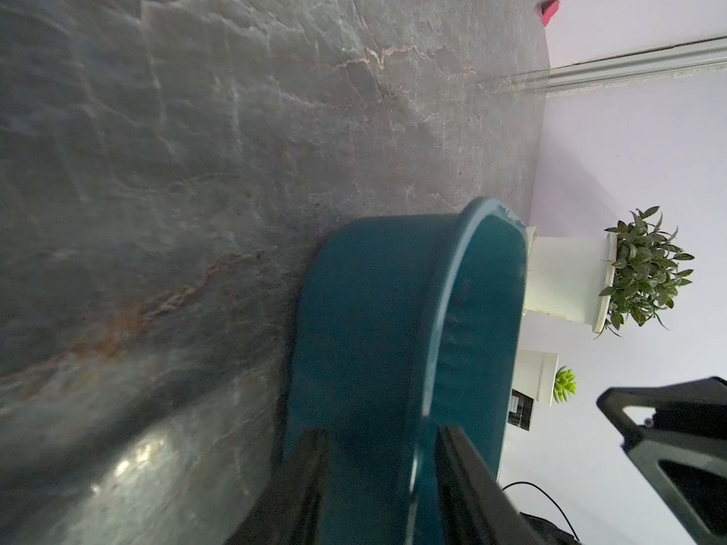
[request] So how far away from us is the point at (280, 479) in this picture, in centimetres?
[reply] Looks like 7.4 cm.
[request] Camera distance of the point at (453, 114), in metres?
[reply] 0.238 m or so.
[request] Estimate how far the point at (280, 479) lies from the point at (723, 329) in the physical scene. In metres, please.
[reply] About 0.834 m apart.
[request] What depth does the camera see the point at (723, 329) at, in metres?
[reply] Approximately 0.541 m.
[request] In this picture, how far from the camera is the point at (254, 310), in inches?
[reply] It's 4.5 in away.
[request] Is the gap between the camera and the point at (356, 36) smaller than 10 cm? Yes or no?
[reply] No
